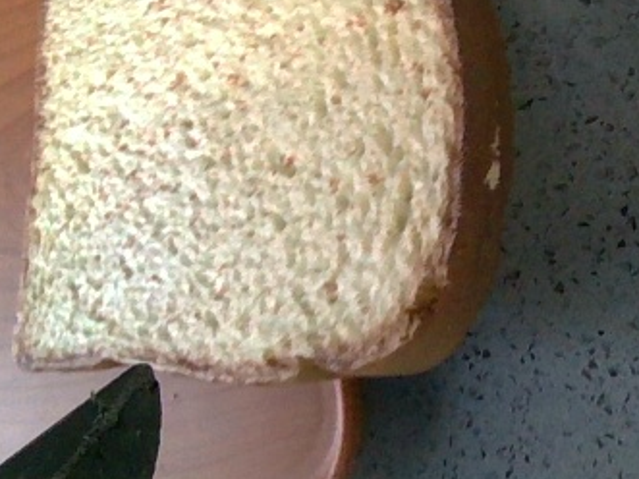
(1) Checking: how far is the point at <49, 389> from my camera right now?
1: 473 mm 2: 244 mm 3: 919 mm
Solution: 2
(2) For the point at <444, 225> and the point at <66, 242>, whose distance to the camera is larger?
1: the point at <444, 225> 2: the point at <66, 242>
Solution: 2
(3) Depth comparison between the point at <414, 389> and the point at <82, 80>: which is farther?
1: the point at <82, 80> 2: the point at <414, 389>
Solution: 1
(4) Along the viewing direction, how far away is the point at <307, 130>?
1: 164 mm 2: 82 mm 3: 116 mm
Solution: 1
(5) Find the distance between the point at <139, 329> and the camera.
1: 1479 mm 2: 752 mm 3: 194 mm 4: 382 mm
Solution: 3
